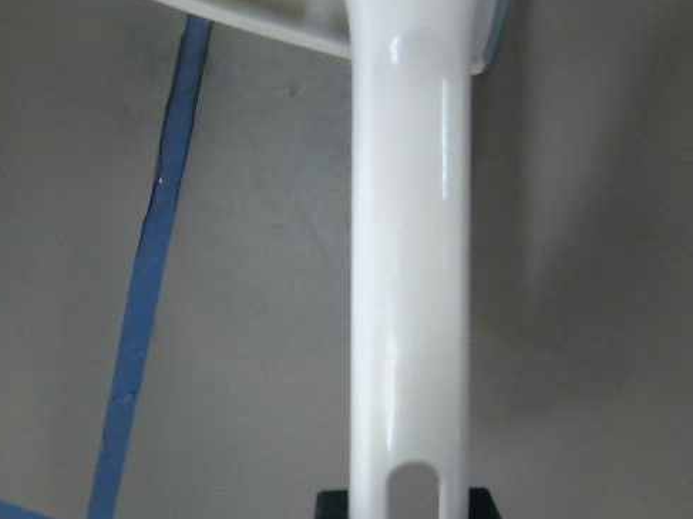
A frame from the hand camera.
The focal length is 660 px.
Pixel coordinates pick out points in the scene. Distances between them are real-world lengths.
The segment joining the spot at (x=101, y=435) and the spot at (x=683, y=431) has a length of 7.6 in.
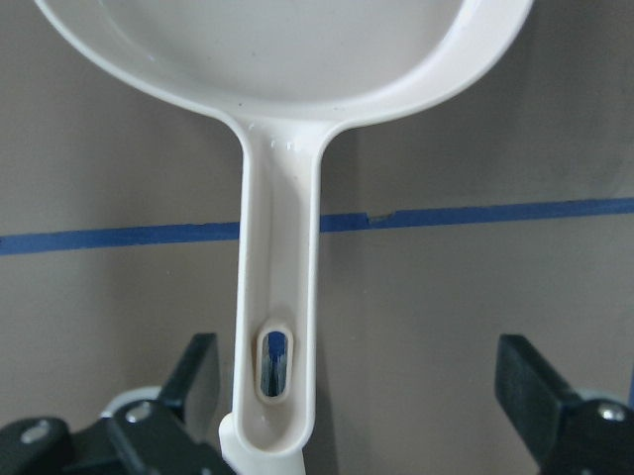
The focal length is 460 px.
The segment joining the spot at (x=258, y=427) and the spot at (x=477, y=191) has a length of 6.9 in.
